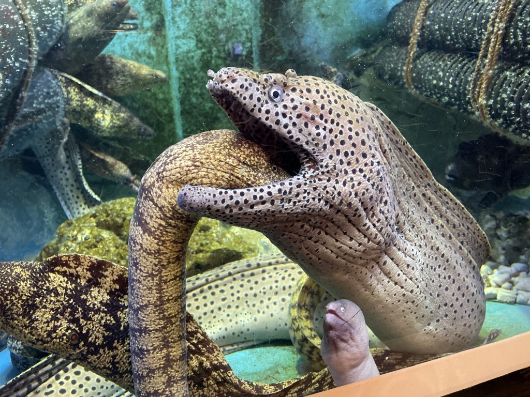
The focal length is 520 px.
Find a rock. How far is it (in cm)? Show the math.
Location: (116, 235)
Endpoints: (57, 233), (277, 250)
Apparent span = sqrt((277 - 57)^2 + (250 - 233)^2) = 221 px
True span: about 40.0 cm
Depth = focal length * true span / apparent span = 520 * 40.0 / 221 = 94.1 cm
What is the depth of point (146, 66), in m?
0.833
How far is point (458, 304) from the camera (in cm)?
92.9
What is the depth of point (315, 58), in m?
0.853
